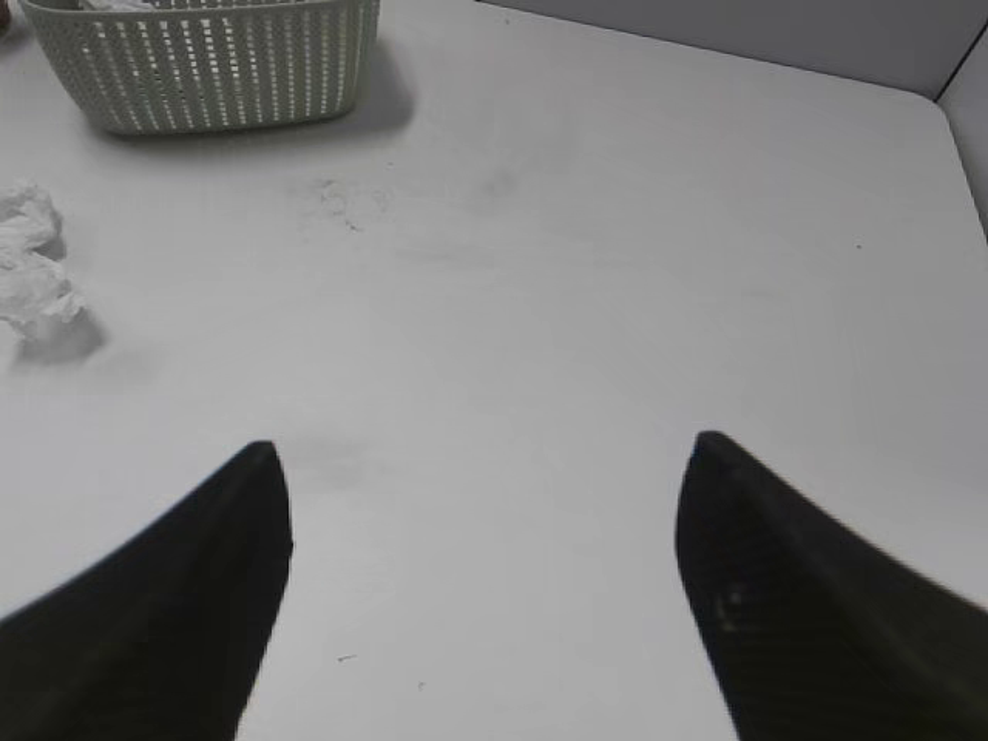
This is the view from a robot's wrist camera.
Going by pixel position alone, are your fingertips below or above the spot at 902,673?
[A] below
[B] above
B
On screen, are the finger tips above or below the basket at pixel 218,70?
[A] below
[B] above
A
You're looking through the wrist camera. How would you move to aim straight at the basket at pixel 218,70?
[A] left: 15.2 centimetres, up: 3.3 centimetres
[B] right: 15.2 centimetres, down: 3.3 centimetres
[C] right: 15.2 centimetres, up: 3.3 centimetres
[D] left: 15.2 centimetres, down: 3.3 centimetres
A
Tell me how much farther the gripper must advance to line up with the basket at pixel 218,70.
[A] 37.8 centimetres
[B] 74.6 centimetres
A
